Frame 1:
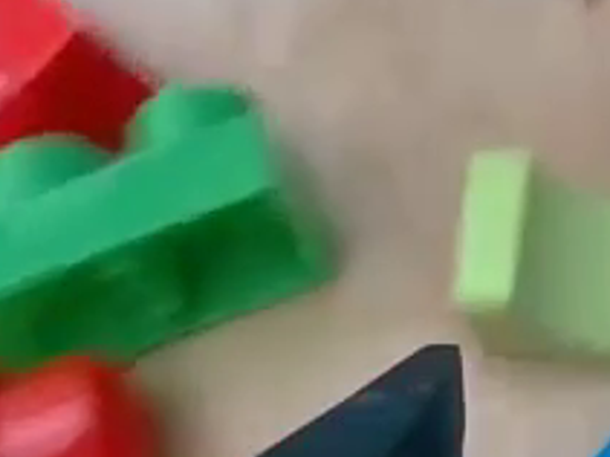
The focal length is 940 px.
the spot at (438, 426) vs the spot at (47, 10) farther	the spot at (47, 10)
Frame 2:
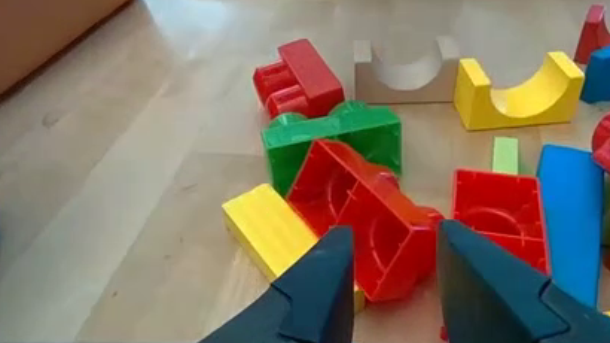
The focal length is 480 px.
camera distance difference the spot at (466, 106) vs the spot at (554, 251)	9.3cm
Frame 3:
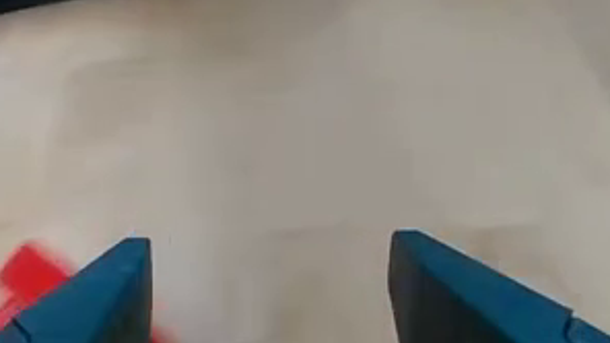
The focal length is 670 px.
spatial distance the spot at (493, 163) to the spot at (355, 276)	6.9cm
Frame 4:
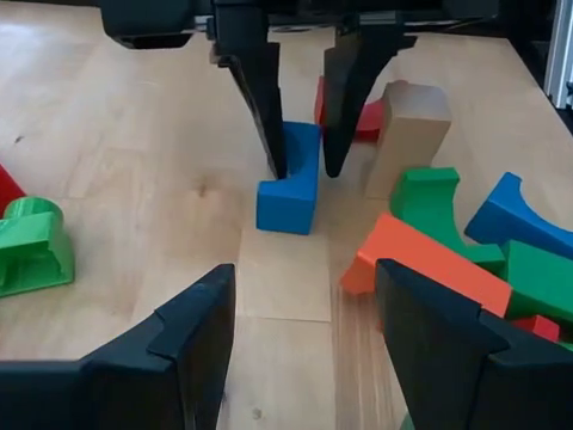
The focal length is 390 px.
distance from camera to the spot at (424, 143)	20.1cm
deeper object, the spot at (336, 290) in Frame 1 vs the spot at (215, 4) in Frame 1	the spot at (215, 4) in Frame 1
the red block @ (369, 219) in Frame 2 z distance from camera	17.5cm
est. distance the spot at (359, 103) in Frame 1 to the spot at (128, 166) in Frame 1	5.3cm
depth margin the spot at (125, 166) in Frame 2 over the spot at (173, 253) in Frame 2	5.1cm
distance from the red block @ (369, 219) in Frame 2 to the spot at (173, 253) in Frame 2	9.0cm
